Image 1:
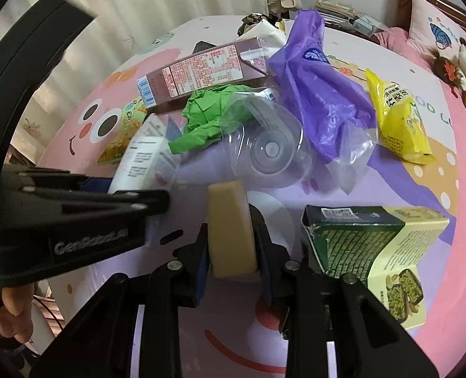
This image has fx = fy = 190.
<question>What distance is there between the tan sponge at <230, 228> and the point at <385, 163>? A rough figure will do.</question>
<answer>6 inches</answer>
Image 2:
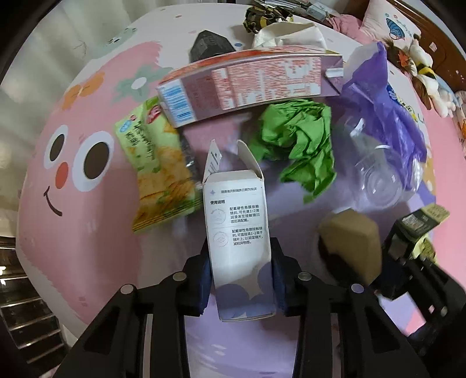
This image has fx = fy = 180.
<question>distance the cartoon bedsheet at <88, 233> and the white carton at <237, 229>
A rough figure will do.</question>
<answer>6 inches</answer>
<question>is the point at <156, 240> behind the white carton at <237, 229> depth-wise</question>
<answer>yes</answer>
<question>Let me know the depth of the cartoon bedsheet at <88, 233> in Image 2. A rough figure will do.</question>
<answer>5 inches</answer>
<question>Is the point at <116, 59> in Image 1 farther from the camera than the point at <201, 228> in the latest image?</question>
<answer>yes</answer>
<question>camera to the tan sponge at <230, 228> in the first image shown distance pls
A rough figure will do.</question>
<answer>4 inches</answer>
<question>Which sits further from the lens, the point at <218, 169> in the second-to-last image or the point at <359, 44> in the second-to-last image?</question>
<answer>the point at <359, 44> in the second-to-last image</answer>
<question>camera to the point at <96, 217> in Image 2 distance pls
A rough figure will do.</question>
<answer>5 inches</answer>
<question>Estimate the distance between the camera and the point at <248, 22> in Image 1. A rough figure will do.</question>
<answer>9 inches</answer>
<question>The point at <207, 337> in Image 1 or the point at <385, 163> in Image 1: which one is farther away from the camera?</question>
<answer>the point at <385, 163> in Image 1</answer>
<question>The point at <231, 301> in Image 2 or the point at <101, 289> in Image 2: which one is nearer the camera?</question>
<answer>the point at <231, 301> in Image 2</answer>
